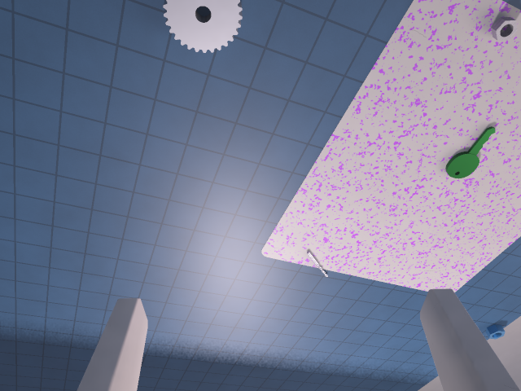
- required lateral move for the key at pixel (x=469, y=158): Right.
- the drill bit at pixel (x=317, y=263) side relative to gripper (left/right): Right.
- the gear at pixel (x=202, y=26) horizontal side vs hand: Left.
- left or right from the jaws to the nut at pixel (x=507, y=32): Right.
- the surface at (x=493, y=39) separation from fingertips: 0.254 m.
